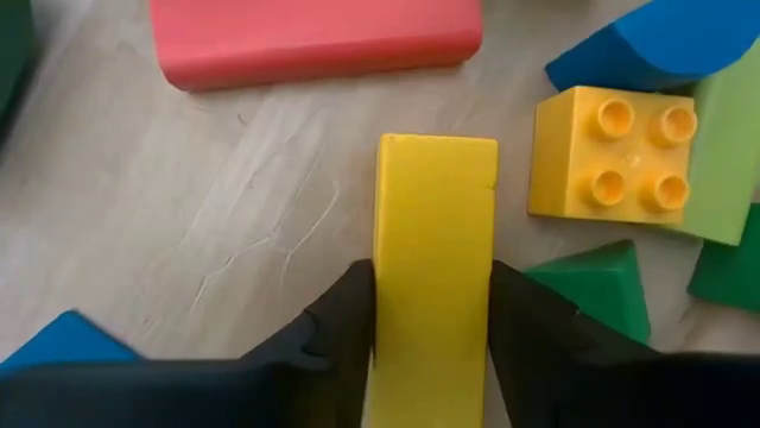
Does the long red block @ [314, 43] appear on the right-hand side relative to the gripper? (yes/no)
No
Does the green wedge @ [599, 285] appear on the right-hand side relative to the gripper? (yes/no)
Yes
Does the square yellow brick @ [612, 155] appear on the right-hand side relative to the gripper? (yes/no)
Yes
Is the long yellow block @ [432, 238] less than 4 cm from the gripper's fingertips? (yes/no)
Yes
